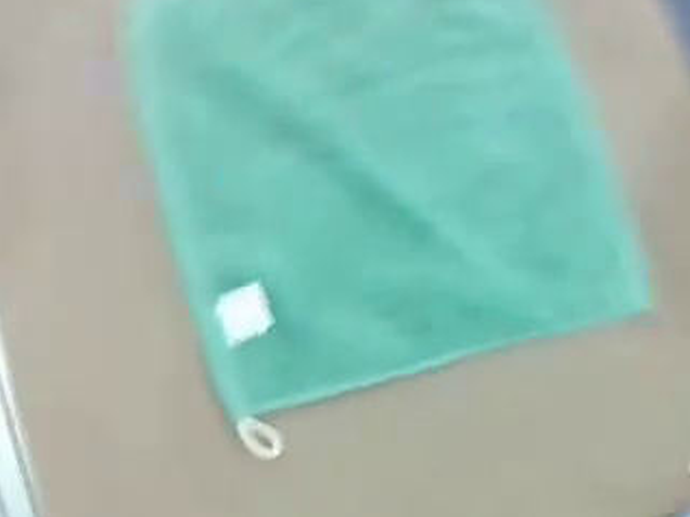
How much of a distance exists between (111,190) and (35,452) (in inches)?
7.49

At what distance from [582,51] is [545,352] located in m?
0.258

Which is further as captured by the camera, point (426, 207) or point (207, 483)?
point (426, 207)

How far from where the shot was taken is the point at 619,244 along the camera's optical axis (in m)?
0.595

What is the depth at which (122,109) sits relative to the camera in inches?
22.12

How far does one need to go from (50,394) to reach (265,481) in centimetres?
16.1

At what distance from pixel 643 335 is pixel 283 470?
29.6 centimetres

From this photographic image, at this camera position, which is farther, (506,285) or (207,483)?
(506,285)

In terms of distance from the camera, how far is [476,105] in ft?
1.962

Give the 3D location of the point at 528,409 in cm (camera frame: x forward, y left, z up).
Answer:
(55.9, -13.4, -11.0)

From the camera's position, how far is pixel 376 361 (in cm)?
54.9

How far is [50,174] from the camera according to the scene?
1.788 ft

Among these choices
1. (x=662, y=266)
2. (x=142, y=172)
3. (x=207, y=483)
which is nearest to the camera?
(x=207, y=483)

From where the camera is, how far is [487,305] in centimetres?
56.7

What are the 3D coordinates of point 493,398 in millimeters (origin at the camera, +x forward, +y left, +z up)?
(557, -107, -101)

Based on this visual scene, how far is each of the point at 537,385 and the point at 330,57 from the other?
0.291 meters

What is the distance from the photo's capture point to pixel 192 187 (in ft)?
1.825

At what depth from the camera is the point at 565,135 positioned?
0.605 metres

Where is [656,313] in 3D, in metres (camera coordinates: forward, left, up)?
(0.590, -0.246, -0.041)

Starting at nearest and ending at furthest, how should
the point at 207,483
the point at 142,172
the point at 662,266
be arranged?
the point at 207,483 < the point at 142,172 < the point at 662,266

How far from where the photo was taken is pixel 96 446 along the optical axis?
1.679 feet

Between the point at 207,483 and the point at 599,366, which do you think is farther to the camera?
the point at 599,366

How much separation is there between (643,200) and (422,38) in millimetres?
221
